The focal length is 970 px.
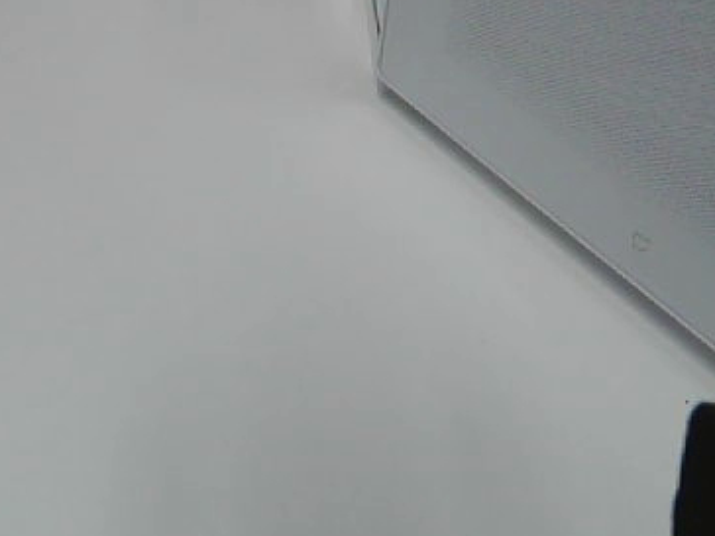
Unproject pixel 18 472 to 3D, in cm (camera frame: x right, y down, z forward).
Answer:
(-12.7, 7.7, 36.1)

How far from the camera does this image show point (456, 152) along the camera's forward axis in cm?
49.9

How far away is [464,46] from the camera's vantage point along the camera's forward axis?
0.46m

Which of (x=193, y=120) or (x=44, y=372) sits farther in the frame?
(x=193, y=120)

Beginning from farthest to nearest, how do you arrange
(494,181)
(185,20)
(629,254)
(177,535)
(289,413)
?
(185,20), (494,181), (629,254), (289,413), (177,535)

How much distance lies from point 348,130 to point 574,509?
0.22m

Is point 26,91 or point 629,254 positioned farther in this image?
point 26,91

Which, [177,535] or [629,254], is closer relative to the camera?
[177,535]

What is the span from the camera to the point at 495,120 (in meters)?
0.47

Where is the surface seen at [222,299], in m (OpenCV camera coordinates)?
(-0.059, 0.014, 0.424)

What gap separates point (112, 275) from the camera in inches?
16.79

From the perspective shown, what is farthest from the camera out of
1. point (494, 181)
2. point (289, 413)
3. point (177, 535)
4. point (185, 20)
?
point (185, 20)

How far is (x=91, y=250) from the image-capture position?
1.429 ft

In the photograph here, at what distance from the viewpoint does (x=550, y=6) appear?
1.335 ft

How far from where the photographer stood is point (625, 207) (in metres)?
0.43

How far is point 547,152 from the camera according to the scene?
1.476 ft

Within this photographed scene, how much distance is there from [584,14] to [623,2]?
2.2cm

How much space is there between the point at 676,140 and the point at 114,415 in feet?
0.80

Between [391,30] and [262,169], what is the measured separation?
0.329ft

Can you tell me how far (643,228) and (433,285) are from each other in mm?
93

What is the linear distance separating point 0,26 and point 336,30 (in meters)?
0.19

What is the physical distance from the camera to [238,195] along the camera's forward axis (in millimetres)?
465

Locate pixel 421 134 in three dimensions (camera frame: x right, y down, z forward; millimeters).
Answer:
(33, -70, 505)
